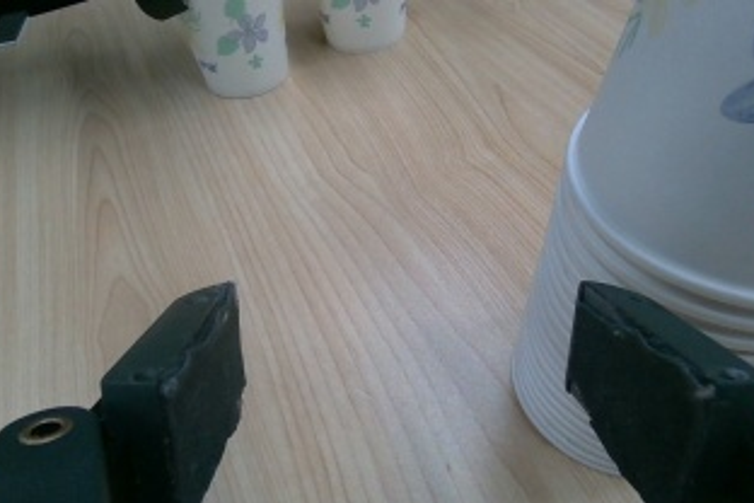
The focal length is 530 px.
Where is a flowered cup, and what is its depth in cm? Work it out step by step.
Pixel: (238, 30)
Opposite edges: (194, 48), (286, 48)
Apparent size = 286 − 194 = 92 px
Actual size ≈ 5.2 cm
Distance from the camera = focal length × actual size ÷ apparent size = 530 × 5.2 ÷ 92 = 30.0 cm
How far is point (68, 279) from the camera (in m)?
0.244
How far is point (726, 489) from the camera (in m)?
0.069
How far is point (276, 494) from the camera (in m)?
0.175
